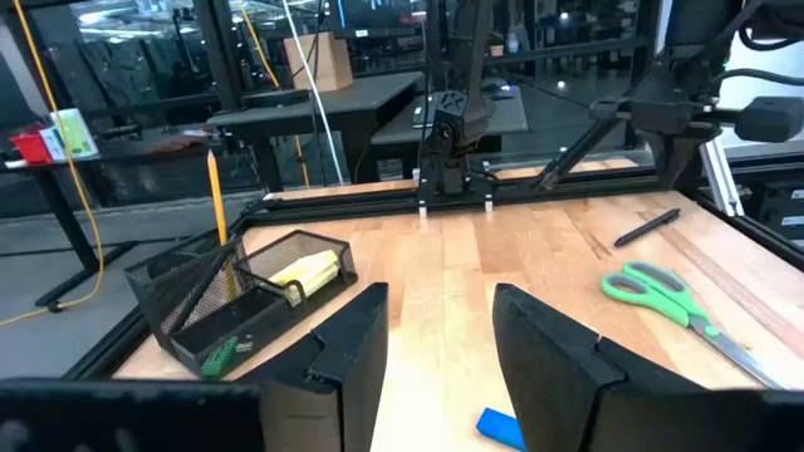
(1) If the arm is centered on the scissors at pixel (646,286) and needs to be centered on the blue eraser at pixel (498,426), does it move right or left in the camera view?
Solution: left
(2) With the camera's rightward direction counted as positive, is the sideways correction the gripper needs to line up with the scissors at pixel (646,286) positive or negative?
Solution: positive
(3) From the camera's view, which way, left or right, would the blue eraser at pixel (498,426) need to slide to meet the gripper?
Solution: left
